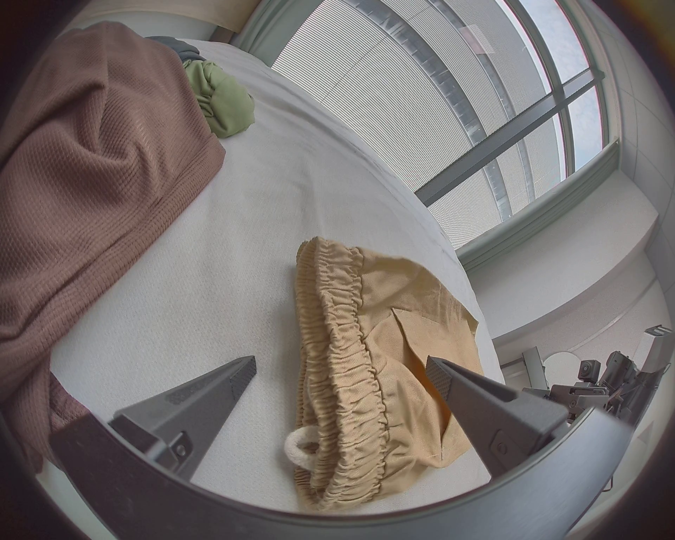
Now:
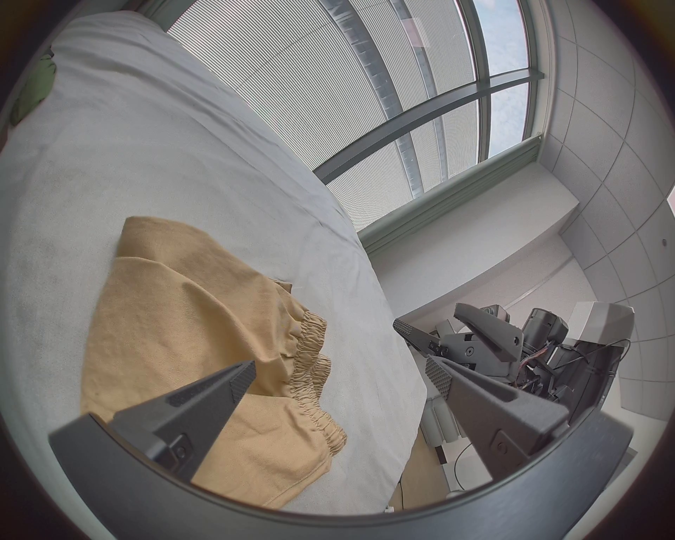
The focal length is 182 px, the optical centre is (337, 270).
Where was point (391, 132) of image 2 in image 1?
[480, 159]
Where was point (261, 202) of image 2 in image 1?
[419, 241]
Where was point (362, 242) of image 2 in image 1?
[461, 263]
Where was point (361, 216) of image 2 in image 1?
[455, 236]
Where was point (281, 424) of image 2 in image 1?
hidden
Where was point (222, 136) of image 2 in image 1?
[378, 184]
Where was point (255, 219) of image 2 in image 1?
[424, 256]
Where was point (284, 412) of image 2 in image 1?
hidden
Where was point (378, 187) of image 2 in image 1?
[473, 208]
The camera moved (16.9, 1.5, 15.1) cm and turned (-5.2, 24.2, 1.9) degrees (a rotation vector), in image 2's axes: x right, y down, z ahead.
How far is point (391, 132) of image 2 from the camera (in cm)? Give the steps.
In image 1: (480, 159)
Lens distortion: too large to triangulate
Estimated depth ≈ 105.0 cm
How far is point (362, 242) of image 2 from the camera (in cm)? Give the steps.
In image 1: (461, 263)
Lens distortion: too large to triangulate
Estimated depth ≈ 181.0 cm
